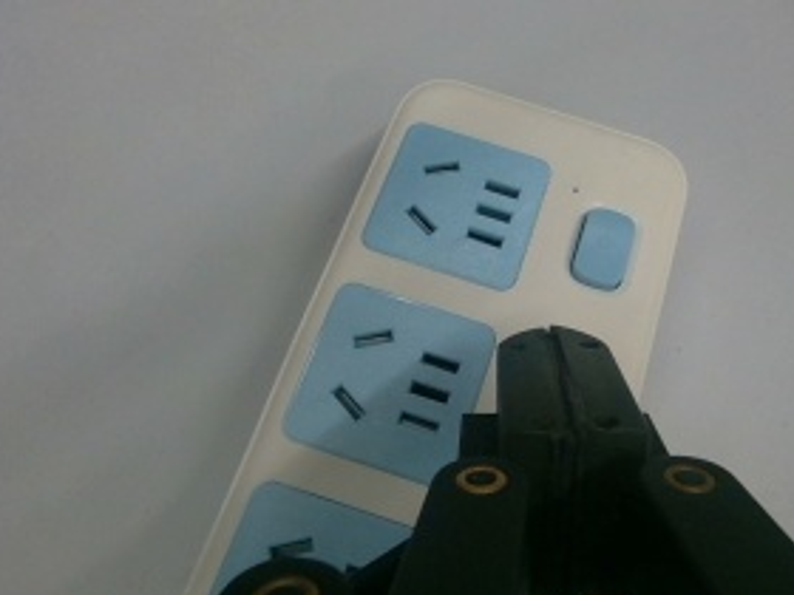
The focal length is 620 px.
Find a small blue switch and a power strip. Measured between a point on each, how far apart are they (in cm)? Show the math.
Small blue switch: at (608, 230), depth ≈ 13.6 cm
Power strip: at (509, 233), depth ≈ 13.5 cm
Offset across the image ≈ 2.2 cm
Depth offset = 13.6 − 13.5 = 0.1 cm
Straight-line distance = √(offset across the image² + depth offset²) = √(2.2² + 0.1²) = 2.2 cm
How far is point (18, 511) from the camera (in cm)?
13.9
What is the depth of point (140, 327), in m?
0.154
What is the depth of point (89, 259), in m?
0.158
